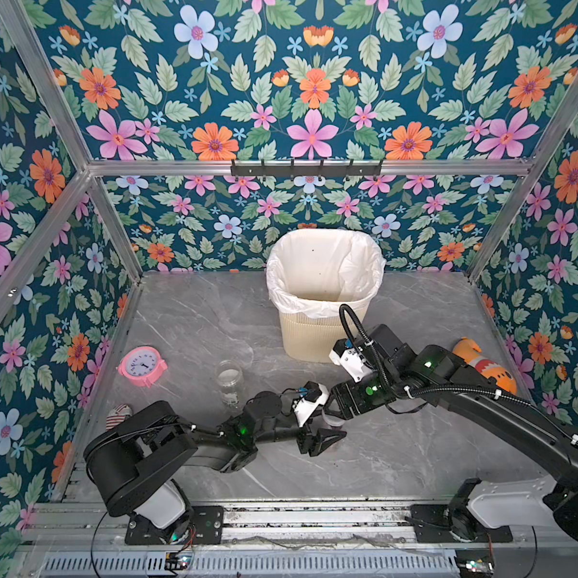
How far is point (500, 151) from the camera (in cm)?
93.5
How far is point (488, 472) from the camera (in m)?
0.82
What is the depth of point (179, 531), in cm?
64.8
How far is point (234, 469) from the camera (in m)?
0.67
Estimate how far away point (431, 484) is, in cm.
80.8
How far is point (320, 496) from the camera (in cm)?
79.9
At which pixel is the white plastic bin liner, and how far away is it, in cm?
(322, 273), 98.4 cm
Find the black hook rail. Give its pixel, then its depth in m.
(236, 169), 0.930 m
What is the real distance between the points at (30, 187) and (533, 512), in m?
1.11
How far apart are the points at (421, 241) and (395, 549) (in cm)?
86.4
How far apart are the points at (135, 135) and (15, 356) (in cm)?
58.6
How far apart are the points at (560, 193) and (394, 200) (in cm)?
40.2
